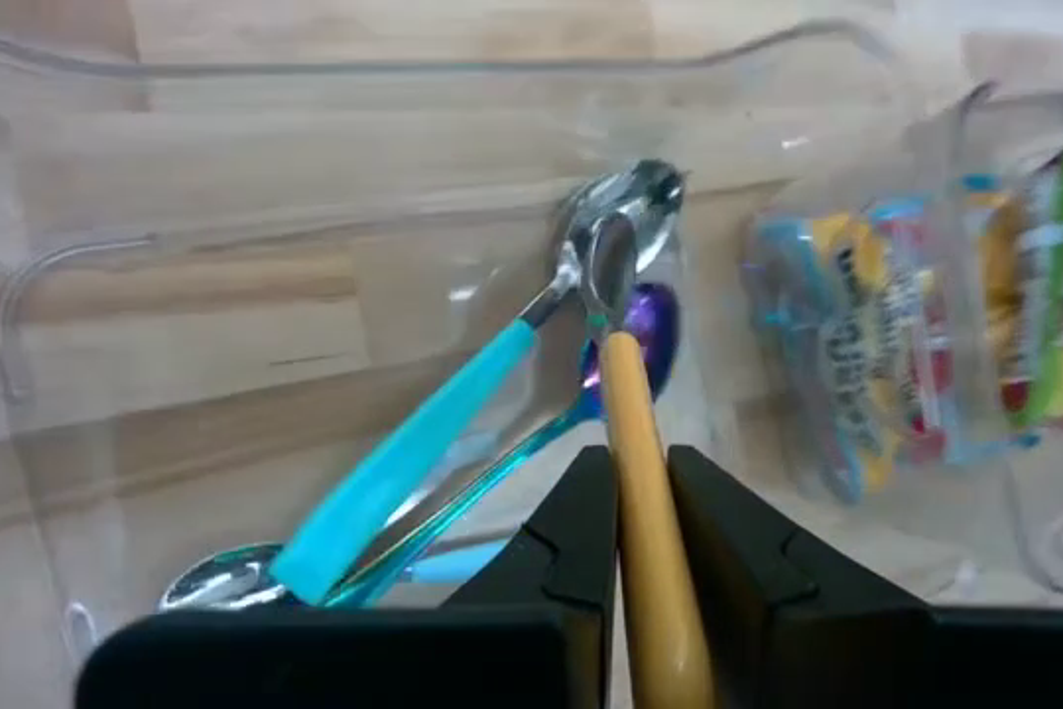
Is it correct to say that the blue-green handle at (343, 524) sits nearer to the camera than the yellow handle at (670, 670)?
No
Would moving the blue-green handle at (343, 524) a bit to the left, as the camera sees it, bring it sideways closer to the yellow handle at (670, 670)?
No
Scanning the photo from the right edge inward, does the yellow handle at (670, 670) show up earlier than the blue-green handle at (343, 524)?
Yes
